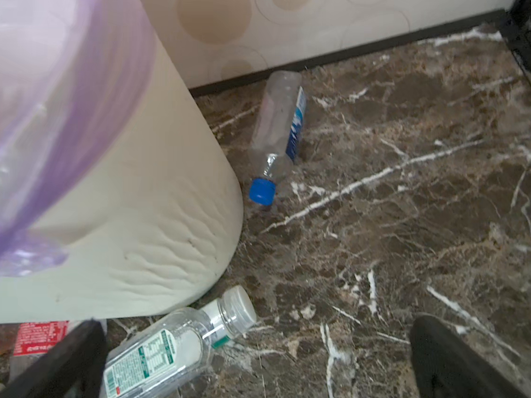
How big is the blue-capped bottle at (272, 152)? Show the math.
True size ~ 16.5 cm
Opposite edges: (259, 203), (294, 72)
Size in pixels = sqrt((294 - 259)**2 + (203 - 72)**2) = 136 px
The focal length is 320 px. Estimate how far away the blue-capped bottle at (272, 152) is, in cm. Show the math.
Distance from the camera = focal length * true size / size in pixels = 320 * 16.5 / 136 = 38.8 cm
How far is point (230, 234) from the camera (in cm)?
35.7
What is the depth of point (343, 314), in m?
0.33
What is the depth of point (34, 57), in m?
0.32
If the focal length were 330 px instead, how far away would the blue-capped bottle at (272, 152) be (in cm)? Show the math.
Distance from the camera = focal length * true size / size in pixels = 330 * 16.5 / 136 = 40.0 cm
